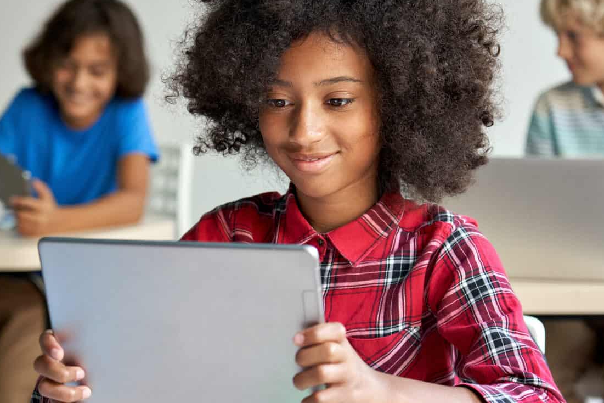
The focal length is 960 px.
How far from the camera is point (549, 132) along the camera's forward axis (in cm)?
255

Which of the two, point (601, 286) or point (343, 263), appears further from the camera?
point (601, 286)

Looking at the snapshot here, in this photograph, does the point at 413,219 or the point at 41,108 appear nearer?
the point at 413,219

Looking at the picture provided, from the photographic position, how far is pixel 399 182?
1.16 metres

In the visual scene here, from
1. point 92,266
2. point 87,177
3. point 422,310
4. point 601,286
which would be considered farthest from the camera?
point 87,177

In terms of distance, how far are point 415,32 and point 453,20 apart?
5 centimetres

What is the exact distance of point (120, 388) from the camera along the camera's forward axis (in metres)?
0.86

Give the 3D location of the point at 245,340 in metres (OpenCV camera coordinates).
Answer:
(-0.05, 0.11, 0.79)

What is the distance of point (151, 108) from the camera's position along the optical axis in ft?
11.8

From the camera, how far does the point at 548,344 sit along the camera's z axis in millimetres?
2160

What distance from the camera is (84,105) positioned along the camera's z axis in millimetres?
2704

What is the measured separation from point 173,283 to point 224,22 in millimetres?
462

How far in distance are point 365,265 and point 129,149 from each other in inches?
67.8

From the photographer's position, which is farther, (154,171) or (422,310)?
(154,171)

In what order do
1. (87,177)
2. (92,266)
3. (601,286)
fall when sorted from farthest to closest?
(87,177) > (601,286) > (92,266)

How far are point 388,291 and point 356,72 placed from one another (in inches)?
9.6

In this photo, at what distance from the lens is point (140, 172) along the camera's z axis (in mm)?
2667

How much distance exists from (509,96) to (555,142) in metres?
0.75

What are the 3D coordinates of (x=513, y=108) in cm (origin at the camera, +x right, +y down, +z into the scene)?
(72, -31, 328)

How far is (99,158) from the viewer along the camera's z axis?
2.75 metres

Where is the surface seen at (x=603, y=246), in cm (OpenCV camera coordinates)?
(56, 8, 180)

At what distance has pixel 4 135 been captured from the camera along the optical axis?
2816 mm

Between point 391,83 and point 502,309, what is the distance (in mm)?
281
